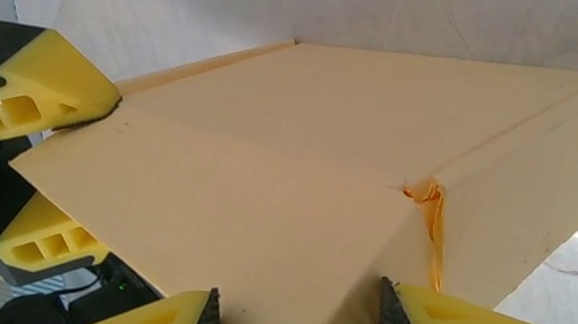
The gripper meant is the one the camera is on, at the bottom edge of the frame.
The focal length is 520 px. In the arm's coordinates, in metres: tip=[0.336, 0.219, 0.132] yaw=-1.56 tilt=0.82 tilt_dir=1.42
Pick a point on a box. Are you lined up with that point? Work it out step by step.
Box: at (378, 129)
Going straight down, the gripper lands at: (299, 314)
Offset right in the image ≈ -0.024 m (measured in the arm's xy plane; from this camera angle, the point appears right of the landing spot)
Offset up in the image ≈ 0.014 m
Image right, in the arm's axes = (cos(yaw), sin(yaw)) = (cos(-1.56), sin(-1.56)) = (0.011, -1.000)
Image up, in the arm's axes = (-sin(yaw), cos(yaw)) = (1.000, 0.011)
Move = offset right × image right + offset up × image up = -0.024 × (0.011, -1.000) + 0.014 × (1.000, 0.011) = (0.014, 0.024) m
New position = tip + move = (0.336, 0.219) + (0.014, 0.024) = (0.350, 0.243) m
Length of the move = √(0.014² + 0.024²) = 0.028 m
Lined up (within 0.02 m)? 0.028 ≥ 0.02, so no
